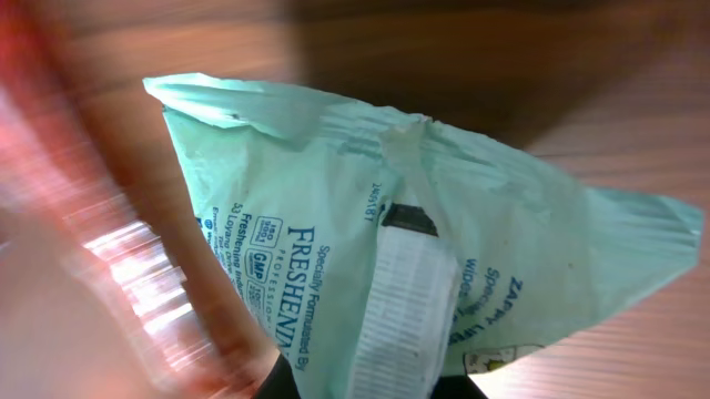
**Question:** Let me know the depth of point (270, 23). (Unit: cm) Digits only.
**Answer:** 8.0

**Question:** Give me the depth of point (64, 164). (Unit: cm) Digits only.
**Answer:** 11.1

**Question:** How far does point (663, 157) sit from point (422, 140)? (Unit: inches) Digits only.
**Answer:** 2.0

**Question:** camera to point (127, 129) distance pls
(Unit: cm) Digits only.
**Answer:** 10.5

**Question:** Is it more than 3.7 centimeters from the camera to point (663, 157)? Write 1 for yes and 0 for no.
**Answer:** 1

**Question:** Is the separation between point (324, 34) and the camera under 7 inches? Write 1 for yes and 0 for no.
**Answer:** 1

